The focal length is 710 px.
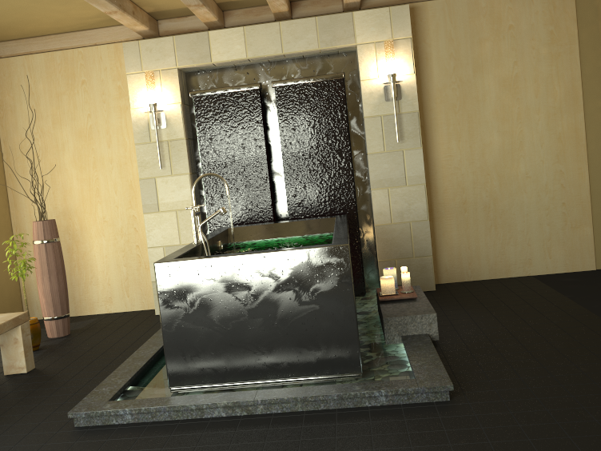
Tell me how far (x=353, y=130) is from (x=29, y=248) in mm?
3259

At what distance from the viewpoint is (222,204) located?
6.21 metres

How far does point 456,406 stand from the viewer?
3330 millimetres

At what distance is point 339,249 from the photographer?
3.77 m

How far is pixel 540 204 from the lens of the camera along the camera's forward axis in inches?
250

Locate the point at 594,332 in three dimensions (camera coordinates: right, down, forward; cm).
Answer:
(177, 64, 437)

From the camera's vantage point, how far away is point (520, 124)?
6305 millimetres

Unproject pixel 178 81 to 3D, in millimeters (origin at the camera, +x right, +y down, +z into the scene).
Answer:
(-1062, -1250, 6124)

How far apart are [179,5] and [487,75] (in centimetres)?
275

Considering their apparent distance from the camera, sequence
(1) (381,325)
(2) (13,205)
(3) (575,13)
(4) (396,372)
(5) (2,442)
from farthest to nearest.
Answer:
(2) (13,205) > (3) (575,13) > (1) (381,325) > (4) (396,372) > (5) (2,442)

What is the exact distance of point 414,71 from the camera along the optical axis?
6.00 metres

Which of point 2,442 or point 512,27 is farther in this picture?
point 512,27

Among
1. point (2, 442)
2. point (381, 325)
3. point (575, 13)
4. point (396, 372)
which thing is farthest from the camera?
point (575, 13)

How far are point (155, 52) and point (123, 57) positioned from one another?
51 centimetres

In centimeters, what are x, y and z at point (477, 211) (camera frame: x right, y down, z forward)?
(157, -13, 639)

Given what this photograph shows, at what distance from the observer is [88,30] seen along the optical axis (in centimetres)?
645

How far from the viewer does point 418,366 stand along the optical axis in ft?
12.3

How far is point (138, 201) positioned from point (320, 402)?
3669 mm

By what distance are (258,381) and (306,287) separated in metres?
0.58

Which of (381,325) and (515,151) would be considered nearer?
(381,325)

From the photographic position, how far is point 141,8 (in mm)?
5931

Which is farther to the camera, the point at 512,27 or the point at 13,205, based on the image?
the point at 13,205

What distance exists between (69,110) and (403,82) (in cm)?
308
